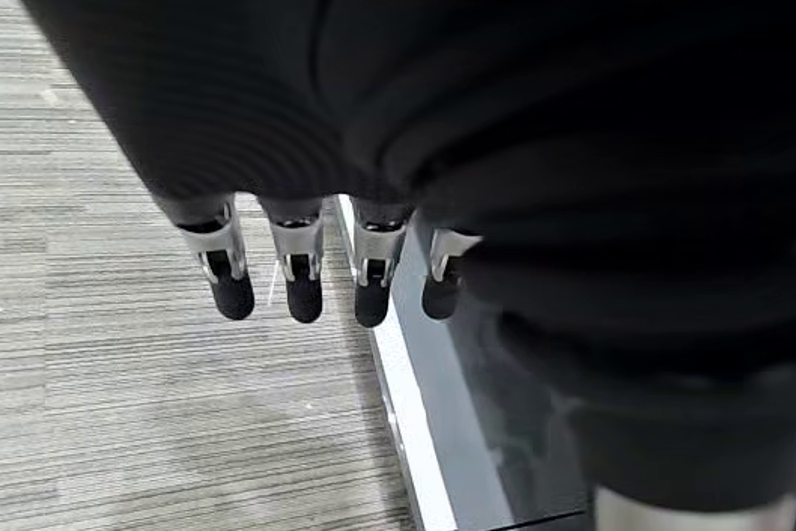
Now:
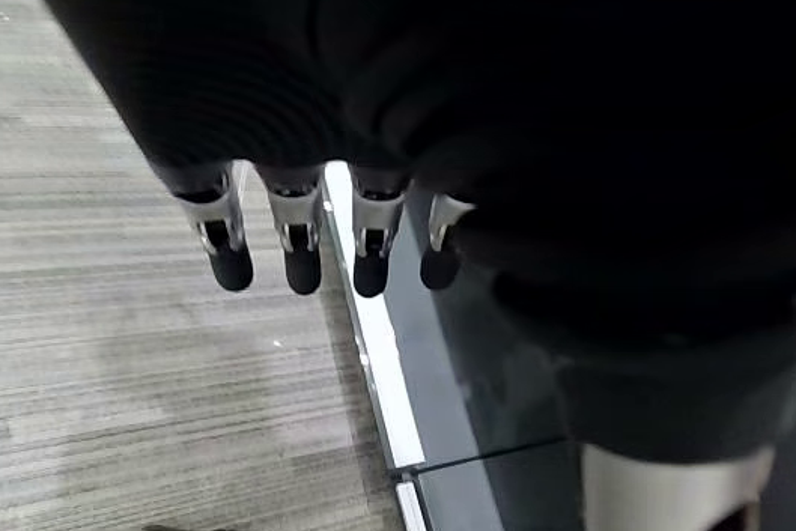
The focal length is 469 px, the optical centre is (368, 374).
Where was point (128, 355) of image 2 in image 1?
[169, 419]
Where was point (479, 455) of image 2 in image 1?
[514, 524]
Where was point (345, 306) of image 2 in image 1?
[373, 369]
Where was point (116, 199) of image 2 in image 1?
[166, 274]
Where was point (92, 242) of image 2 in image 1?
[142, 314]
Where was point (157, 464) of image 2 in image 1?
[191, 526]
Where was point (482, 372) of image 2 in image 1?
[513, 436]
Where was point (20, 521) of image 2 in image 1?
out of view
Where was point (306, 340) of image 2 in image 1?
[337, 403]
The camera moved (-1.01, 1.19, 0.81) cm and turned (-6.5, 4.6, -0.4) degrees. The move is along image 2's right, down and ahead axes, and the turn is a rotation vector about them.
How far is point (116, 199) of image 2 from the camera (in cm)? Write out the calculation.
In image 1: (166, 274)
Lens distortion: small
Without the rotation = (166, 274) rotated by (6.5, -4.6, 0.4) degrees = (113, 210)
Shift in y = 210 - 199 = 11 px
Pixels from centre = 210 - 374 = -164 px
Depth = (focal length * move down - pixels from centre * move ahead) / shift = (469 * 1.19 - (-164) * 0.81) / 11 = (558.11 - (-132.84)) / 11 = 690.95 / 11 = 62.8 cm
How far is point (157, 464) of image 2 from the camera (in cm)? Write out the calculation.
In image 1: (191, 526)
Lens distortion: small
Without the rotation = (191, 526) rotated by (6.5, -4.6, 0.4) degrees = (152, 472)
Shift in y = 472 - 464 = 8 px, too small to triangulate
Depth by eye ≈ 56.4 cm
